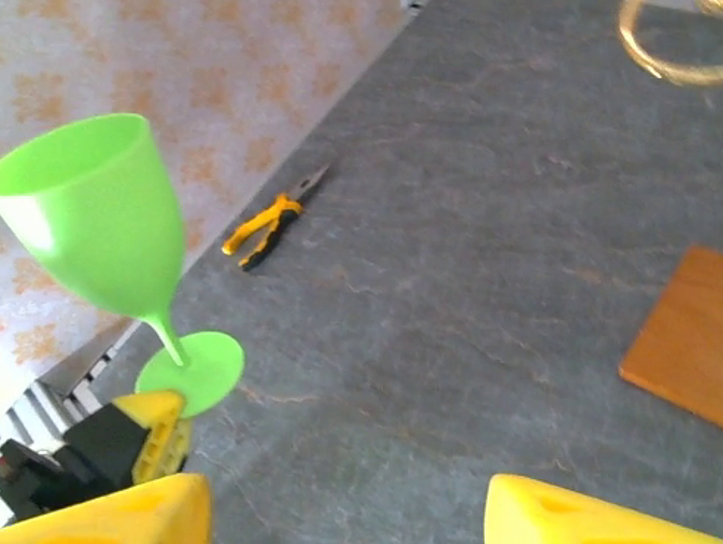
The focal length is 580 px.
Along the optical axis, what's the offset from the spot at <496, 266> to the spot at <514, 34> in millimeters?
about 135 mm
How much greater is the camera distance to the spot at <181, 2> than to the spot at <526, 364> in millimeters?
about 123 mm
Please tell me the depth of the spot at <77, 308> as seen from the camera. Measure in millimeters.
about 675 mm
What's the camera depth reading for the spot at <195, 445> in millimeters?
about 555 mm
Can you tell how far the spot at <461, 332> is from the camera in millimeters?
about 516 mm
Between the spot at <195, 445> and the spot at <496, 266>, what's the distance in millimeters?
about 338 mm
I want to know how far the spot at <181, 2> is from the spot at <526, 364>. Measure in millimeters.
about 503 mm
